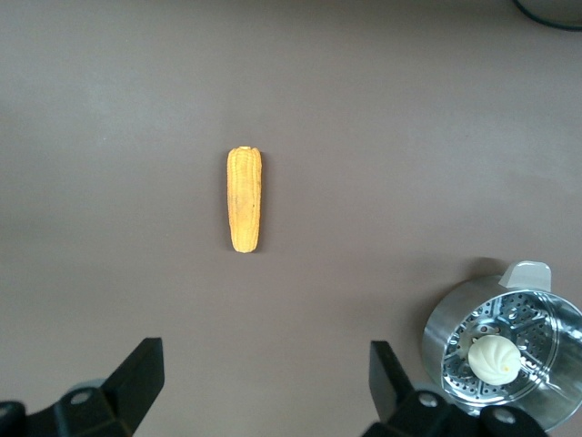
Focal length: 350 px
Query: Give me the longest visible dimension of the corn. In centimeters, please. Tell me briefly.
Result: Approximately 15.7 cm.
Query: distance from camera to the corn? In centimeters, please. Tell me briefly.
Result: 50.3 cm.
Query: Before I do anything, I need to know how wide the corn is. In centimeters, please. Tell me briefly.
Result: It's about 4.8 cm across.
